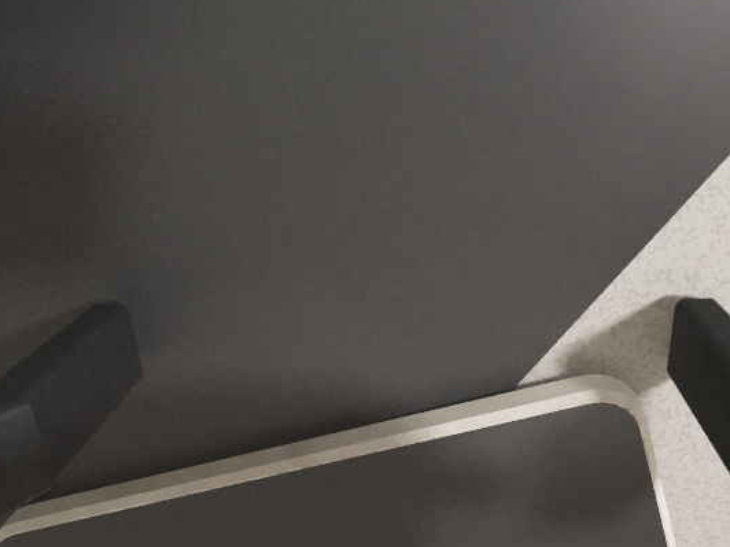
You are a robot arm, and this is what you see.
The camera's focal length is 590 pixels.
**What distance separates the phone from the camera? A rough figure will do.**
about 5 inches

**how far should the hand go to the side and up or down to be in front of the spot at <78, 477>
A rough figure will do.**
left: 3 inches, then down: 2 inches

